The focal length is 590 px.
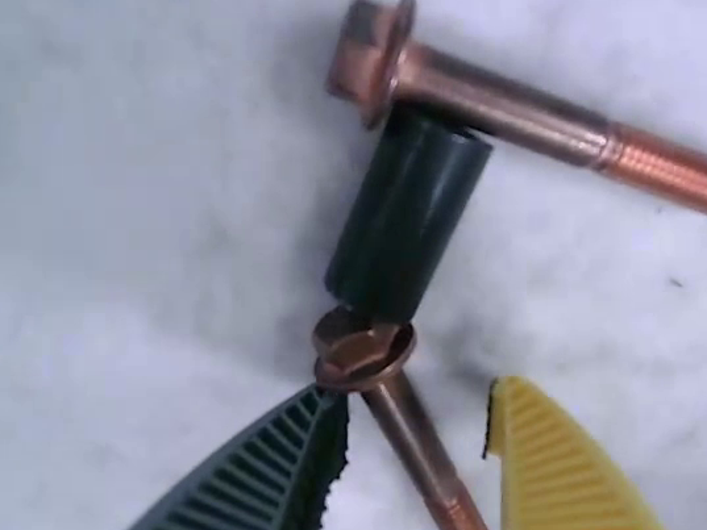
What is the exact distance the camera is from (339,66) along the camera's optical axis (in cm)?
9.3

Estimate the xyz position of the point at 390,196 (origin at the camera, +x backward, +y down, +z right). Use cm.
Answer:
(-10.1, -1.2, 0.6)

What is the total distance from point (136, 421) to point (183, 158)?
2.46 inches

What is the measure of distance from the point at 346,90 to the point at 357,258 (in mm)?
29

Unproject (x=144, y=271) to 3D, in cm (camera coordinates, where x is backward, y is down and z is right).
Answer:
(-12.2, 0.1, -4.2)

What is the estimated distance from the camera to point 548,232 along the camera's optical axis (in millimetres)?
116

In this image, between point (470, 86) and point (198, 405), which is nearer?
point (470, 86)

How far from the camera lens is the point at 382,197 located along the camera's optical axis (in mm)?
102

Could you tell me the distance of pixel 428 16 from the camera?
0.101 m

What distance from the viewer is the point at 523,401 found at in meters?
0.111

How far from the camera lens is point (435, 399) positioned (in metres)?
0.133

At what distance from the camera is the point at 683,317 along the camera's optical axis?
123mm

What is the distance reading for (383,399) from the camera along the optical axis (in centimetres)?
11.9

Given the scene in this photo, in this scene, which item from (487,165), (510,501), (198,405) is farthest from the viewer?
(198,405)

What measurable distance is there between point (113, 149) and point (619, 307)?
105 mm

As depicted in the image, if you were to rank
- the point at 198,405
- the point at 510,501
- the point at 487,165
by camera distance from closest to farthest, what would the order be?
the point at 510,501 < the point at 487,165 < the point at 198,405

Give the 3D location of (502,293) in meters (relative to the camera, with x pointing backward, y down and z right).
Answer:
(-0.122, 0.006, 0.031)

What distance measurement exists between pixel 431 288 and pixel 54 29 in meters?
0.083

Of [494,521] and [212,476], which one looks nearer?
[212,476]

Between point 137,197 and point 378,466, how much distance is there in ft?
0.266

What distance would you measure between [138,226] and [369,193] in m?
0.047

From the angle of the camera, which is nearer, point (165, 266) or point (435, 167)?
point (435, 167)

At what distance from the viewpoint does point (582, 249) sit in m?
0.117
